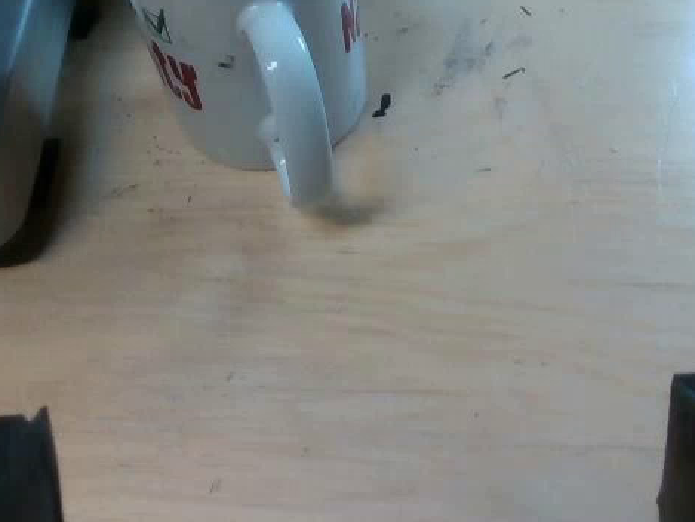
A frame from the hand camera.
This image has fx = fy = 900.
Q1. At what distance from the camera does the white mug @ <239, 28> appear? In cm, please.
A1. Estimated at 29.9 cm.

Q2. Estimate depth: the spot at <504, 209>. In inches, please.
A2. It's roughly 13.4 in from the lens.

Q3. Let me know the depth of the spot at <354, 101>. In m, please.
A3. That's 0.361 m.

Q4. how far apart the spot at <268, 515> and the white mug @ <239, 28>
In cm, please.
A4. ~15.7 cm

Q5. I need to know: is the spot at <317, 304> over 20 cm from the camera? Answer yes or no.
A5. Yes

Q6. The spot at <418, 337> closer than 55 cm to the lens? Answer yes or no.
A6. Yes

